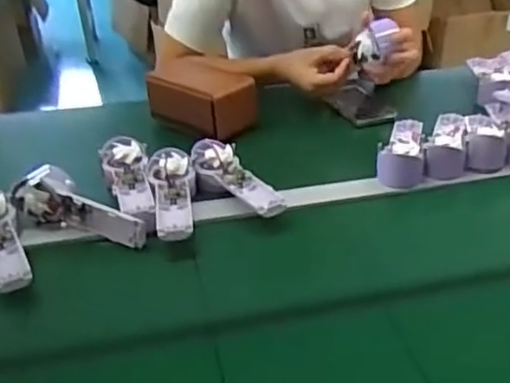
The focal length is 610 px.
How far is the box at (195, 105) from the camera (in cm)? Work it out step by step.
Edge pixels: (146, 85), (258, 114)
True size ~ 18.9 cm
Size in the image = sqrt((258 - 146)**2 + (114 - 85)**2) = 116 px
Distance = focal length * true size / size in the image = 610 * 18.9 / 116 = 99.4 cm
